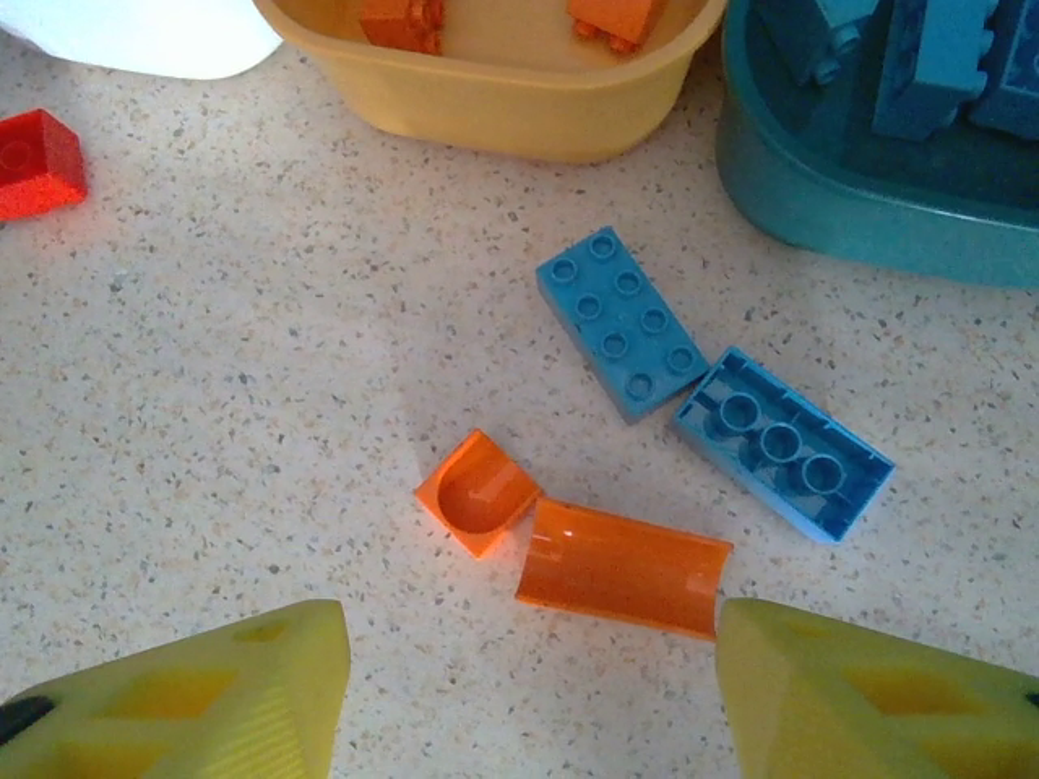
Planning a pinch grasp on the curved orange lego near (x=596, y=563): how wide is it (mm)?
I'd estimate 30 mm.
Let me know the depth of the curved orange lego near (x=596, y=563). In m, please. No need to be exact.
Maybe 0.20 m.
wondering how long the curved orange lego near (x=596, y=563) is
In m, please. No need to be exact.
Approximately 0.06 m.
